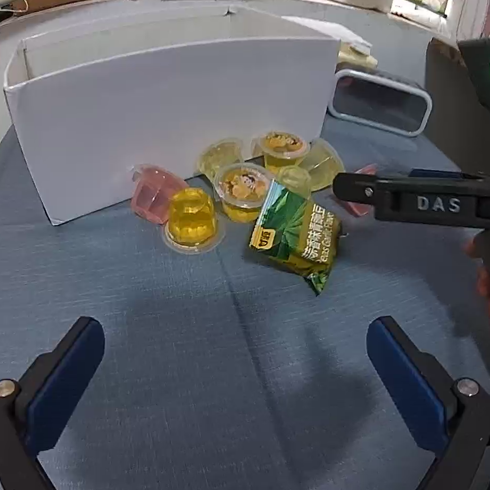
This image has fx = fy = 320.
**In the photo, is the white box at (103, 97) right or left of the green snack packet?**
left

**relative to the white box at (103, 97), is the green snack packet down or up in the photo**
down

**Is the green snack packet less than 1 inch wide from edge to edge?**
nope

